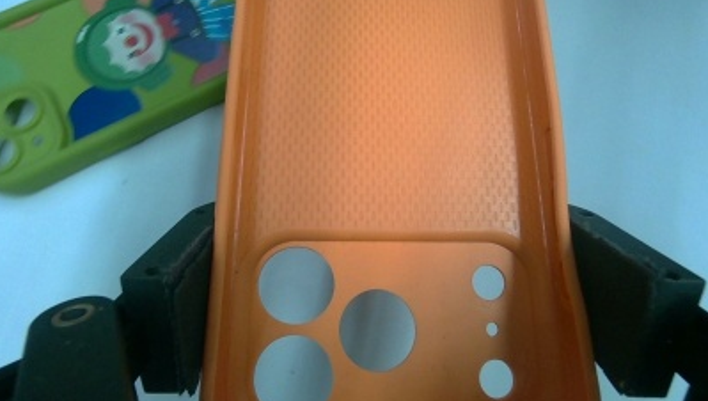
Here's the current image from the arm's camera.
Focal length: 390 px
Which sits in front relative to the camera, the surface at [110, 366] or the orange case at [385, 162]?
The surface at [110, 366] is closer.
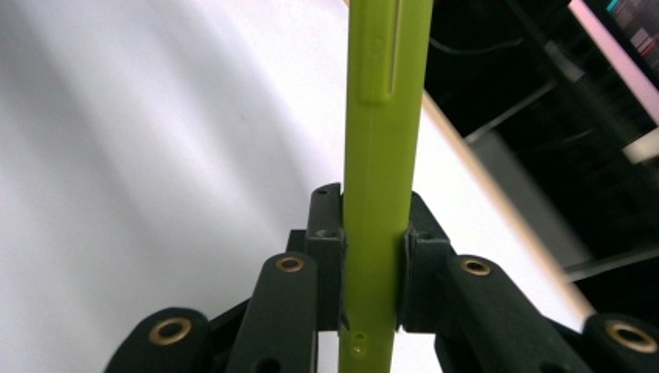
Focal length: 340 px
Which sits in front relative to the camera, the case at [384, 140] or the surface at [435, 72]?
The case at [384, 140] is closer.
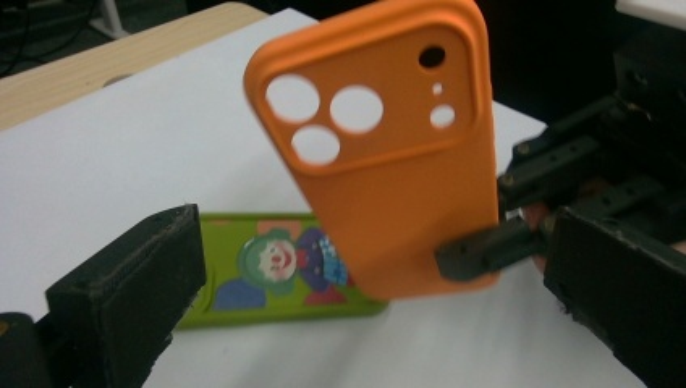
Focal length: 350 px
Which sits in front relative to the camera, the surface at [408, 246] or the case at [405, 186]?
The case at [405, 186] is closer.
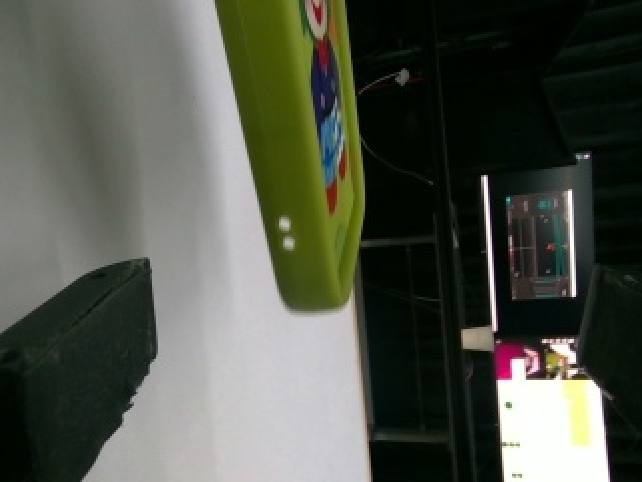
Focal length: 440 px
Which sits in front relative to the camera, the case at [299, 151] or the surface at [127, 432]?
The case at [299, 151] is closer.
